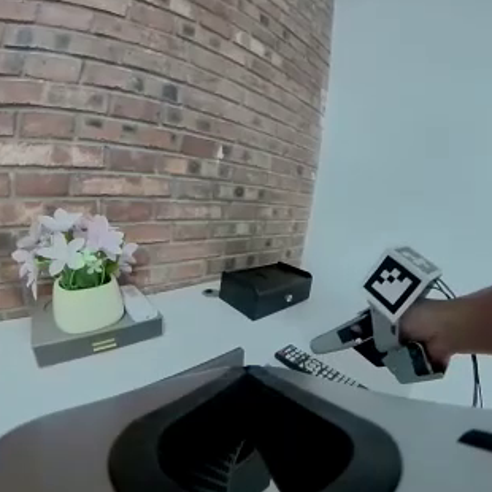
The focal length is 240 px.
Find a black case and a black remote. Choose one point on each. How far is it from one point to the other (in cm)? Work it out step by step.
Black case: at (264, 289), depth ≈ 58.1 cm
Black remote: at (311, 367), depth ≈ 42.4 cm
Difference in the image plane ≈ 15.3 cm
Depth difference = 58.1 − 42.4 = 15.7 cm
Distance = √(difference in the image plane² + depth difference²) = √(15.3² + 15.7²) = 21.9 cm
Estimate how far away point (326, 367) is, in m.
0.435
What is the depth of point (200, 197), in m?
0.656
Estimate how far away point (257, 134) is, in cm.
72.6
